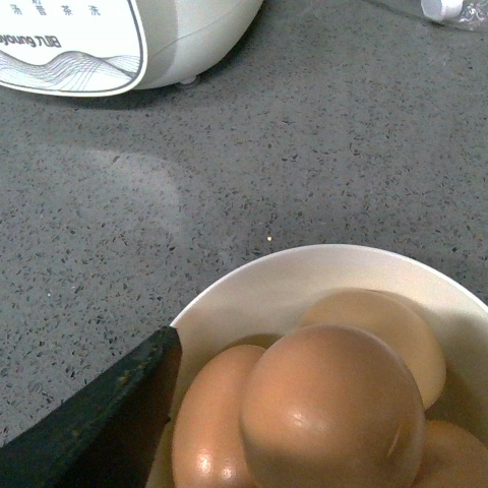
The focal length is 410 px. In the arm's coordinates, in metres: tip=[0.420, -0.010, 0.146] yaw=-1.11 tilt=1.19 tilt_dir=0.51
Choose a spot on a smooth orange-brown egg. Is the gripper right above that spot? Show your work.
Smooth orange-brown egg: at (331, 408)
Where the gripper would land: (328, 339)
Error right in the picture ≈ 0.001 m
Error up in the picture ≈ -0.021 m
Picture right, in the arm's axes = (cos(yaw), sin(yaw)) = (cos(-1.11), sin(-1.11)) = (0.445, -0.896)
Picture up, in the arm's axes = (-sin(yaw), cos(yaw)) = (0.896, 0.445)
Move = error right × picture right + error up × picture up = 0.001 × (0.445, -0.896) + (-0.021) × (0.896, 0.445) = (-0.018, -0.010) m
Target = tip + move = (0.420, -0.010) + (-0.018, -0.010) = (0.402, -0.020) m
Length of the move = √((-0.018)² + (-0.010)²) = 0.021 m
Lined up (within 0.02 m)? 0.021 ≥ 0.02, so no
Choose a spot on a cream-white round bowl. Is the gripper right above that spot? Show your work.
Cream-white round bowl: at (277, 268)
Where the gripper would land: (328, 339)
Error right in the picture ≈ -0.017 m
Error up in the picture ≈ 0.036 m
Picture right, in the arm's axes = (cos(yaw), sin(yaw)) = (cos(-1.11), sin(-1.11)) = (0.445, -0.896)
Picture up, in the arm's axes = (-sin(yaw), cos(yaw)) = (0.896, 0.445)
Move = error right × picture right + error up × picture up = -0.017 × (0.445, -0.896) + 0.036 × (0.896, 0.445) = (0.025, 0.031) m
Target = tip + move = (0.420, -0.010) + (0.025, 0.031) = (0.445, 0.021) m
Length of the move = √(0.025² + 0.031²) = 0.040 m
Lined up (within 0.02 m)? 0.040 ≥ 0.02, so no
